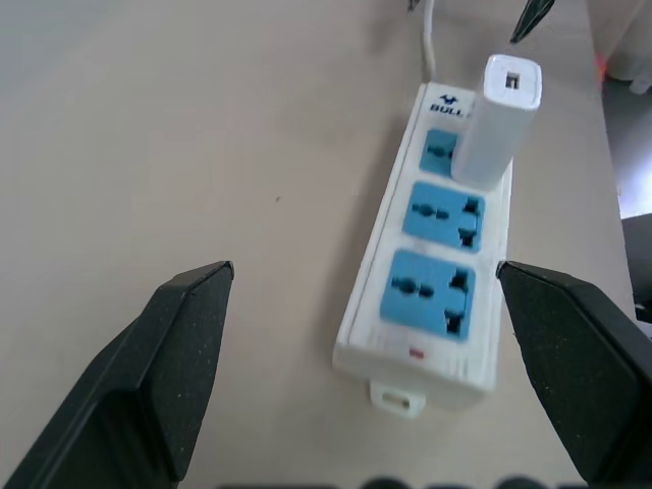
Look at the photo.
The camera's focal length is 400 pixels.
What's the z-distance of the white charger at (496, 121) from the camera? It's 16.3 cm away.
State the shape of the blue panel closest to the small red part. Roughly square
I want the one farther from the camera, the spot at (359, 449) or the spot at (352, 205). The spot at (352, 205) is further away.
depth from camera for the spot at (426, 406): The depth is 17.3 cm.
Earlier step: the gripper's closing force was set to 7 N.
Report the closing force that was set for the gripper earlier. The gripper's closing force was set to 7 N.
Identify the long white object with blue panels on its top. It is a power strip.
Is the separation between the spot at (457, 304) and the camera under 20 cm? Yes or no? yes
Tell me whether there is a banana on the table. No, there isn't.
